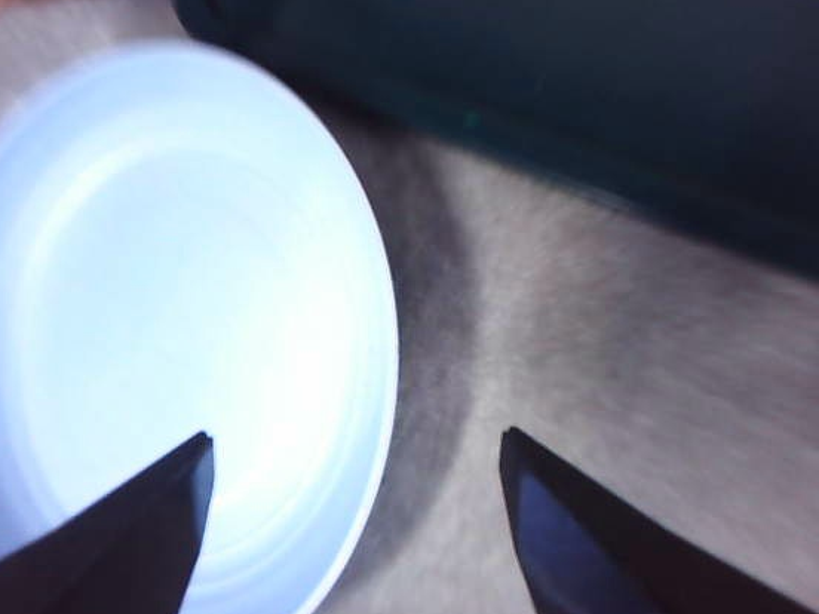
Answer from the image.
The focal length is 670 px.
Prompt: Which is nearer to the fingers' tips: the round blue plate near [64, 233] or the flat black tray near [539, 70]?
Response: The answer is the flat black tray.

